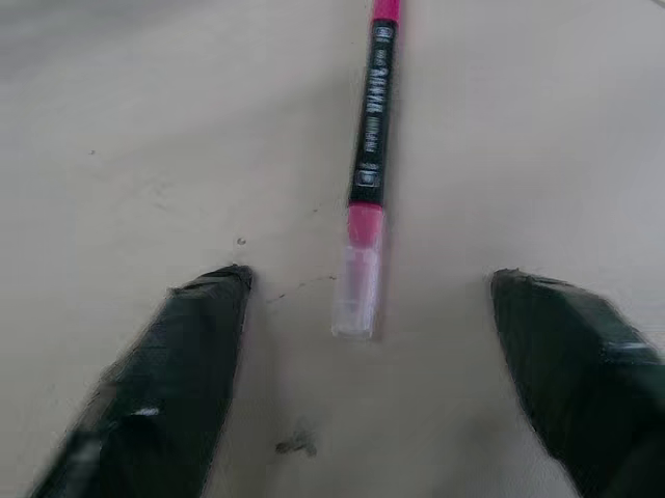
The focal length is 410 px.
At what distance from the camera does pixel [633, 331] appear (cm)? Approx. 6.4 cm
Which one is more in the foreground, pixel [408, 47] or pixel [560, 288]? Pixel [560, 288]
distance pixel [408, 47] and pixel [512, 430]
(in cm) Approx. 11.5 cm
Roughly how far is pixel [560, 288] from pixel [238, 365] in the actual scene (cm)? Approx. 6.7 cm
